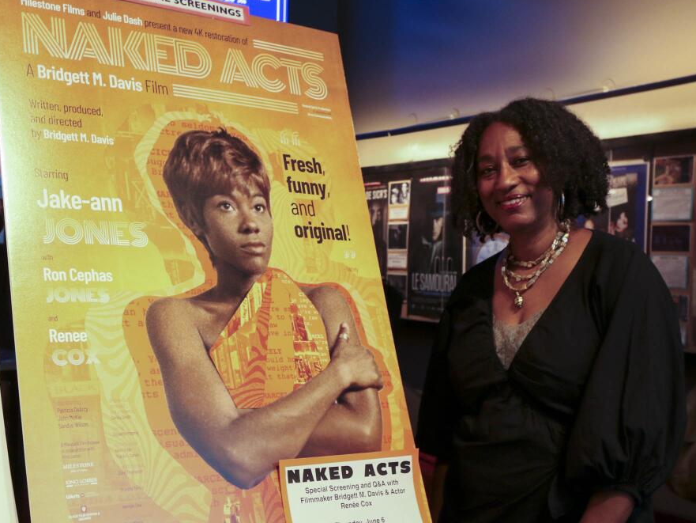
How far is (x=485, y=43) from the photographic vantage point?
5177 mm

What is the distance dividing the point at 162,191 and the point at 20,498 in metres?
1.41

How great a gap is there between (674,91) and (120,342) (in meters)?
3.69

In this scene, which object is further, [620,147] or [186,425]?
[620,147]

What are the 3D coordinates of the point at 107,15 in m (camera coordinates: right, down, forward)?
(-0.41, -0.41, 1.29)

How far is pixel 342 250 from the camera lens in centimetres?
145

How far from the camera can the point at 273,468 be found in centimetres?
122

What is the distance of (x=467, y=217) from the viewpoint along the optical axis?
177 centimetres

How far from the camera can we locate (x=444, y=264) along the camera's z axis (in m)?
5.19

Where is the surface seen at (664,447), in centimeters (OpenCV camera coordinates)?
(56, 33, 136)

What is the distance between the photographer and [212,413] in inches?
47.1

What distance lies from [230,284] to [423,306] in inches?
165

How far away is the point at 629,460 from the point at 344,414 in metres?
0.50

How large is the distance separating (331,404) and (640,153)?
3.34 metres

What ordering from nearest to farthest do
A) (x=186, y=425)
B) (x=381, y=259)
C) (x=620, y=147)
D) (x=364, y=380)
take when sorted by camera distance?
1. (x=186, y=425)
2. (x=364, y=380)
3. (x=620, y=147)
4. (x=381, y=259)

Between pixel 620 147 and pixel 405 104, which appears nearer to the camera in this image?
pixel 620 147

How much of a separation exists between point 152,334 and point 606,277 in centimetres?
82

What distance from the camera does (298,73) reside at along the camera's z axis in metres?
1.49

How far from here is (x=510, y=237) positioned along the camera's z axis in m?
1.58

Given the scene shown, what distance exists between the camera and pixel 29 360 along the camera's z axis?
1.07 m

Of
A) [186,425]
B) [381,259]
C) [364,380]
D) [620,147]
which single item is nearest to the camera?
[186,425]

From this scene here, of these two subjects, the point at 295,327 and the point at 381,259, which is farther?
the point at 381,259

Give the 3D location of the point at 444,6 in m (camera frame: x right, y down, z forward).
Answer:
(0.68, -1.80, 5.50)
